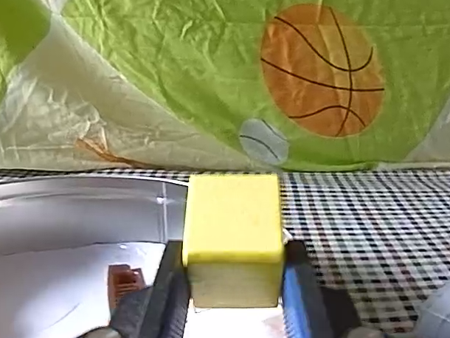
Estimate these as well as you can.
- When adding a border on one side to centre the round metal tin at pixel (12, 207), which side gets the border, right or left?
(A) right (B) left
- (B)
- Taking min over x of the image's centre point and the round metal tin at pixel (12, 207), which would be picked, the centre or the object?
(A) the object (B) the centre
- (A)
